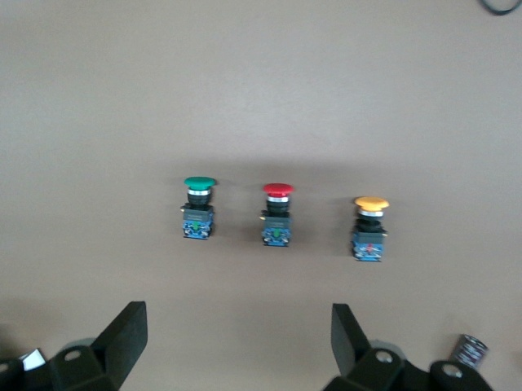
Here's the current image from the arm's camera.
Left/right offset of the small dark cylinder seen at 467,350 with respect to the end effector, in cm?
right 29.3
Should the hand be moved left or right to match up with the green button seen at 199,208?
left
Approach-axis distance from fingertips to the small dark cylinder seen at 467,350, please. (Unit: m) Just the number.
0.241
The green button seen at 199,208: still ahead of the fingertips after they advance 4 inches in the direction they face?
yes
